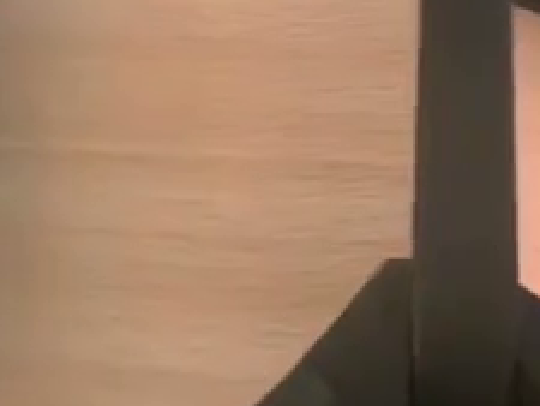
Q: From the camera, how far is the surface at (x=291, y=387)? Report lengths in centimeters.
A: 7.0 cm
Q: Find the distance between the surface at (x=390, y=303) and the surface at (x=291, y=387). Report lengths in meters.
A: 0.021 m
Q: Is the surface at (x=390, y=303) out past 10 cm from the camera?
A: no
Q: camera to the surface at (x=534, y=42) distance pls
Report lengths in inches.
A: 11.7 in
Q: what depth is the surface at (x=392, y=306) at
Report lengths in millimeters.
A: 87 mm
